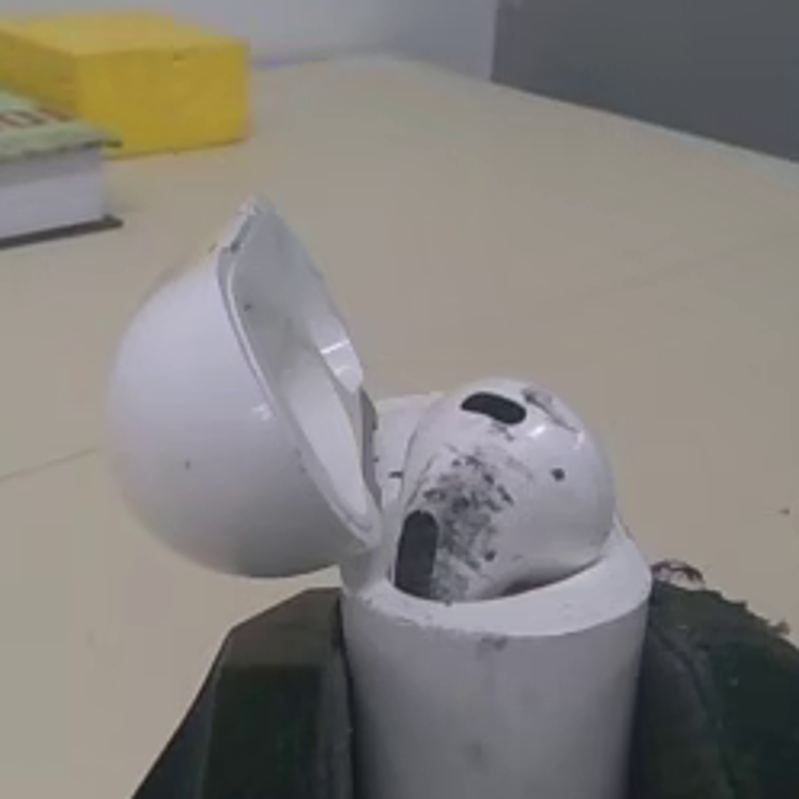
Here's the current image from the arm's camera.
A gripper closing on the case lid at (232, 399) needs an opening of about 16 mm.
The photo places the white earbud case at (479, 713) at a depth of 75 mm.
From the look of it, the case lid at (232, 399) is 71 mm from the camera.
